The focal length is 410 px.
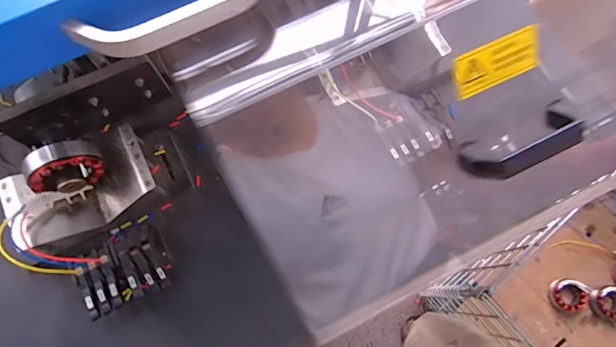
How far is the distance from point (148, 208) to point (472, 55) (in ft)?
1.454

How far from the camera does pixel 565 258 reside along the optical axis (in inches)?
45.17

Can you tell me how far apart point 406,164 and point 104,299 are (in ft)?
1.365

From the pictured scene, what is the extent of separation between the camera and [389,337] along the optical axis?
1.225m

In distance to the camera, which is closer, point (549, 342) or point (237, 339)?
point (237, 339)

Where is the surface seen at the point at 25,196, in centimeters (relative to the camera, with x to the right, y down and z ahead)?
(-35.6, 2.9, 52.1)

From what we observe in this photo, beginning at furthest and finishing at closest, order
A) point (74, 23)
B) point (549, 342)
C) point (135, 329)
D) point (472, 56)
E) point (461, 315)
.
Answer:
point (549, 342) > point (461, 315) > point (135, 329) > point (472, 56) > point (74, 23)

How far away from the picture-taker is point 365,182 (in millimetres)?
583

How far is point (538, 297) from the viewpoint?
112.0 centimetres

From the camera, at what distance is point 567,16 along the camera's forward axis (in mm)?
1351

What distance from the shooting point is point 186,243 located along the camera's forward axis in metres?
0.562

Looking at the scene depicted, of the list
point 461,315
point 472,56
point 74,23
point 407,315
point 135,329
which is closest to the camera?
point 74,23

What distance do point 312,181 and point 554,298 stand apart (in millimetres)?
894

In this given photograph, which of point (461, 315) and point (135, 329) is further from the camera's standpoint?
point (461, 315)

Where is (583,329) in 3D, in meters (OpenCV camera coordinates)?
(0.725, 0.409, 1.089)

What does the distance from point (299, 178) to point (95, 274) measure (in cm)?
29.0

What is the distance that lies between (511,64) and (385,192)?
28.2 cm

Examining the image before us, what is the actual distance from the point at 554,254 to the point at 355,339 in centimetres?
61.0

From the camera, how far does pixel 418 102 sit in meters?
0.571

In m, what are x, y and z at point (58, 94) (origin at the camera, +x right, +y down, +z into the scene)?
(-0.292, -0.092, 0.484)

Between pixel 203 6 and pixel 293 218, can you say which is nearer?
pixel 203 6

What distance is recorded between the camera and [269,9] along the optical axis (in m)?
0.633

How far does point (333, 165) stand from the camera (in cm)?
60.0
